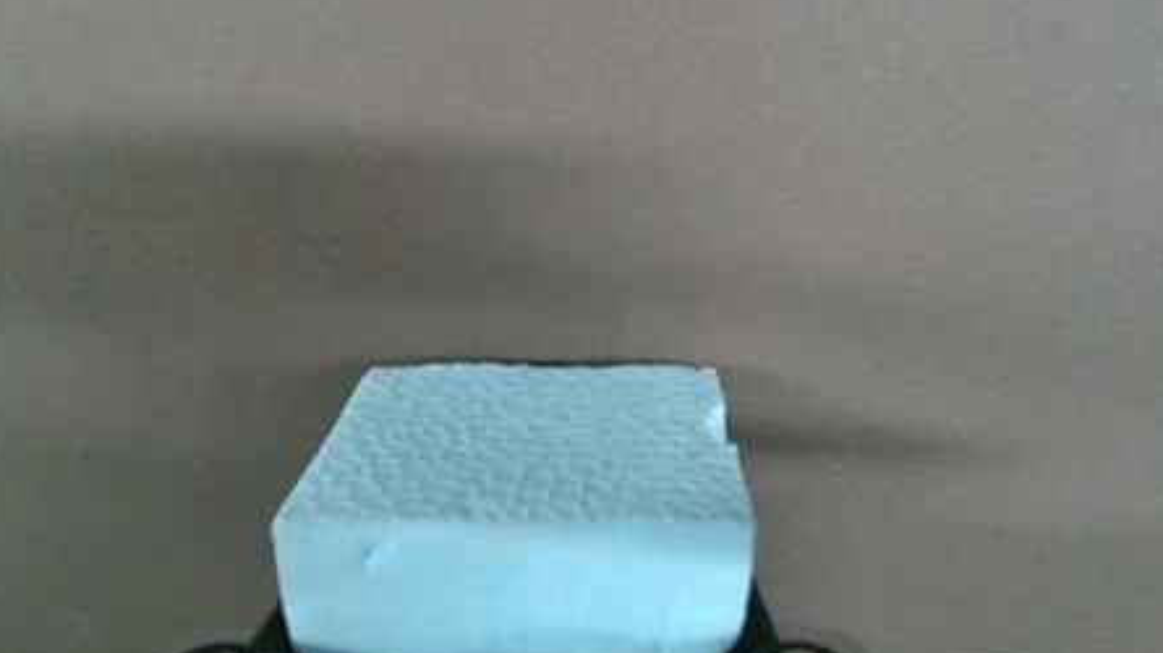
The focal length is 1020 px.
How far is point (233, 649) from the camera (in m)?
0.12
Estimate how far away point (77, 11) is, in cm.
17.2
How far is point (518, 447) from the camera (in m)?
0.14
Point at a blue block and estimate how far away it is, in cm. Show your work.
Pixel: (513, 544)
Endpoints: (286, 609), (743, 609)
Apparent size = 743 - 286 = 457 px
Real size ≈ 5.4 cm
Depth = focal length * real size / apparent size = 1020 * 5.4 / 457 = 12.1 cm
